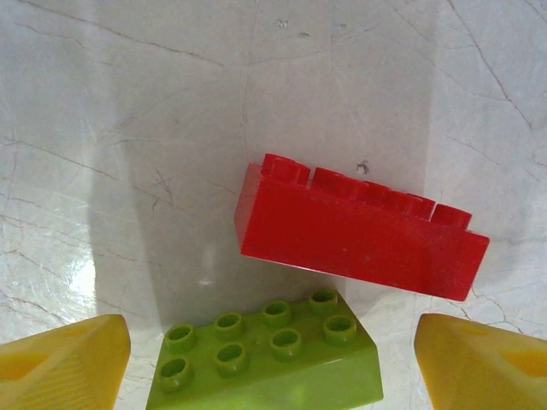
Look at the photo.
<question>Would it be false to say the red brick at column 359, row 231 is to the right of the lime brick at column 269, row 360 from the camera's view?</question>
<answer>no</answer>
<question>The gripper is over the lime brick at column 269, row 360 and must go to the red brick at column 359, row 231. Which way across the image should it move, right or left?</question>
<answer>right</answer>
